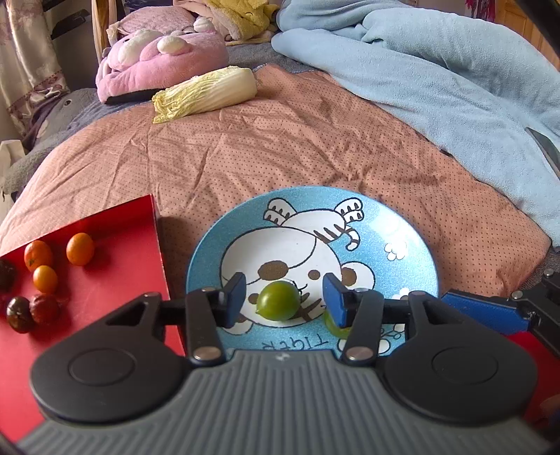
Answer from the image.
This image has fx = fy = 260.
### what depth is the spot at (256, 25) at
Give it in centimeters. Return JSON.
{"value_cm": 96.3}

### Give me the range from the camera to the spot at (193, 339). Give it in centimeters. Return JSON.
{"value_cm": 6.5}

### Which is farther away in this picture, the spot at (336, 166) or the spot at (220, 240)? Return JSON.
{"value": "spot at (336, 166)"}

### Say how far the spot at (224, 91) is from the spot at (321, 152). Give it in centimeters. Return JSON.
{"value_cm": 22.8}

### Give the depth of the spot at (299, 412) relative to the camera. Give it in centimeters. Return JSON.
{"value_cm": 4.0}

